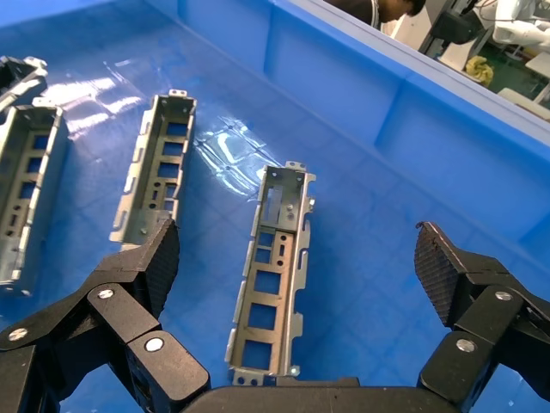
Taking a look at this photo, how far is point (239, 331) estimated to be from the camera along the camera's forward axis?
0.659ft

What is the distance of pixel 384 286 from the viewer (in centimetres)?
24.9

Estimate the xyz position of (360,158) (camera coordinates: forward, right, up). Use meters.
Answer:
(0.325, 0.074, 0.041)

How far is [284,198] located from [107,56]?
0.237 m

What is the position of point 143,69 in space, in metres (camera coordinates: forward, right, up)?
(0.353, -0.123, 0.129)

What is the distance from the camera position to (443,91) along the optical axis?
0.843ft

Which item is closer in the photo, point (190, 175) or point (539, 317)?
point (539, 317)

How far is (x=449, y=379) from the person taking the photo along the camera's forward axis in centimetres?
7.2

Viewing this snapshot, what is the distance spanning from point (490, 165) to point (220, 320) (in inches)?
8.32

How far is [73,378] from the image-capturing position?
0.097m

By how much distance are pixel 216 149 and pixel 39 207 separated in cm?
13.2

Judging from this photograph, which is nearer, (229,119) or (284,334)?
(284,334)

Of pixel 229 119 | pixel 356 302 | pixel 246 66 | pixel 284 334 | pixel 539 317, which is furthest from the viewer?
pixel 246 66

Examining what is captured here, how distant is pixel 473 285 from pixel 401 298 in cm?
14.1

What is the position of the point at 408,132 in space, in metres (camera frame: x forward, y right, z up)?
(0.294, 0.105, 0.058)

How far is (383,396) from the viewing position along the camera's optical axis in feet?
0.229

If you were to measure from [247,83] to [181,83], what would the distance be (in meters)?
0.062

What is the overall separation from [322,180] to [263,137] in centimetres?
6.4

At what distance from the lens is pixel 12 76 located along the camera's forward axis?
30.0 centimetres

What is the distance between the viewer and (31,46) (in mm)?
344

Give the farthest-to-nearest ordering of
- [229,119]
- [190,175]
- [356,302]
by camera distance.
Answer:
[229,119] > [190,175] > [356,302]

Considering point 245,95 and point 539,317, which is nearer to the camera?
point 539,317

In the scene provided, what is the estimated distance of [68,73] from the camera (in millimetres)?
331
